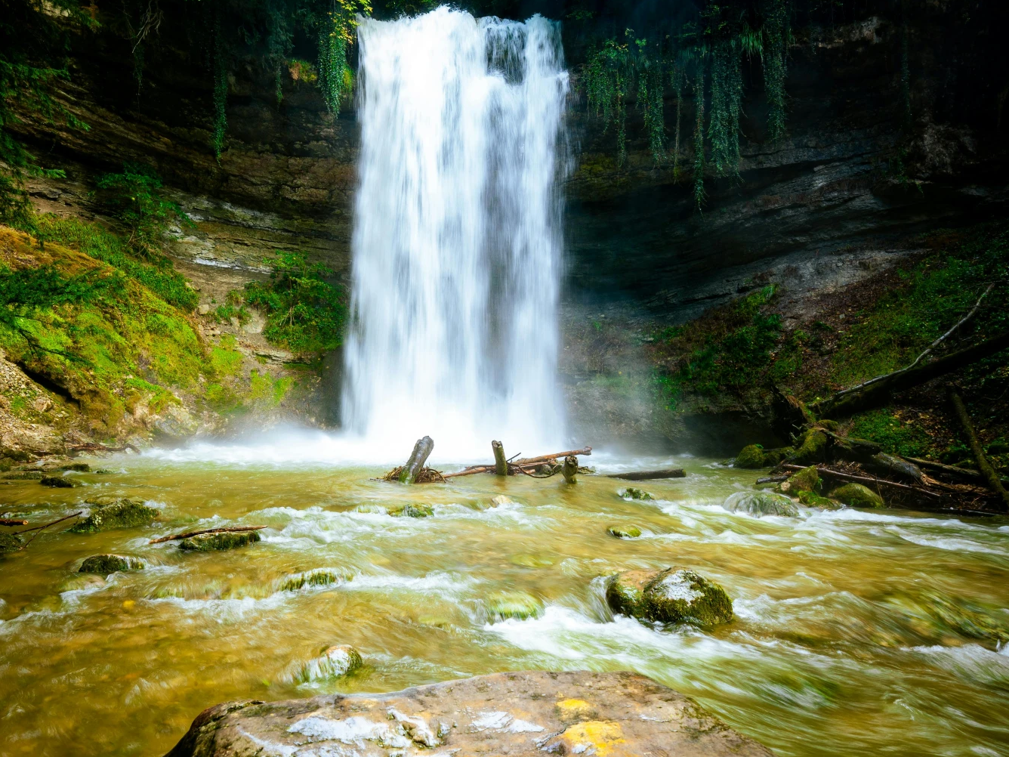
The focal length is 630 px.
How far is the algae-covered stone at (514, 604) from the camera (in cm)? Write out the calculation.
Edge pixels: (486, 607), (543, 604)
Actual span ≈ 33.6 cm
Span in the image = √((543 - 486)² + (607 - 604)²) = 57 px
Depth = focal length · actual span / span in the image = 630 · 33.6 / 57 = 371.4 cm
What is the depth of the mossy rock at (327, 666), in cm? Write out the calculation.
Edge pixels: (298, 676), (364, 659)
Actual span ≈ 30.3 cm
Span in the image = √((364 - 298)² + (676 - 659)²) = 68 px
Depth = focal length · actual span / span in the image = 630 · 30.3 / 68 = 280.7 cm
